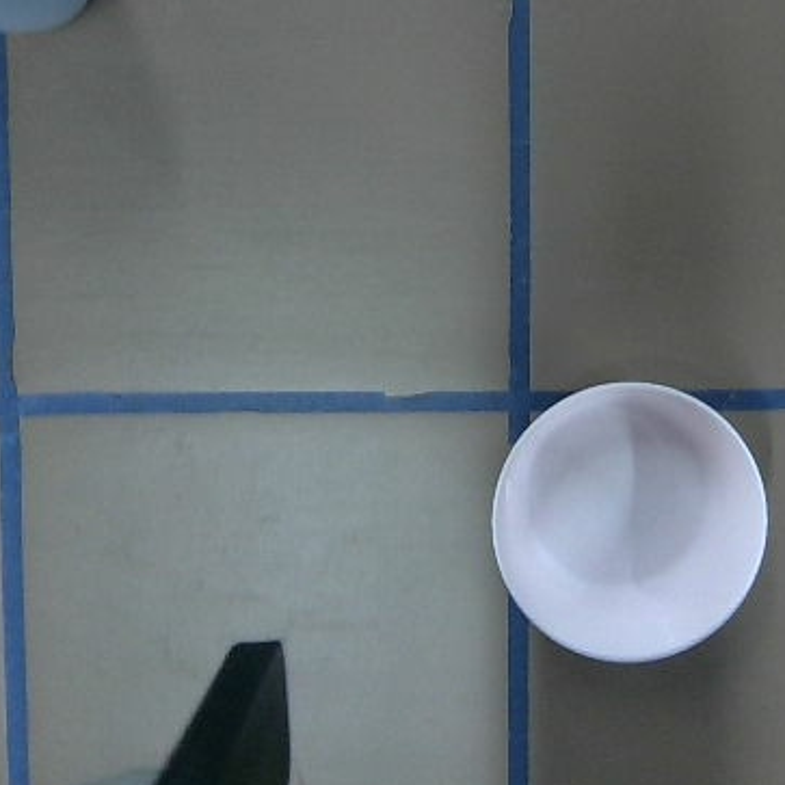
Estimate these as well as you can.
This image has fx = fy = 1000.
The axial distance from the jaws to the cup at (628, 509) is 12.0 in.
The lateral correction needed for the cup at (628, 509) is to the right.
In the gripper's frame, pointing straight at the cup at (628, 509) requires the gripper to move down.
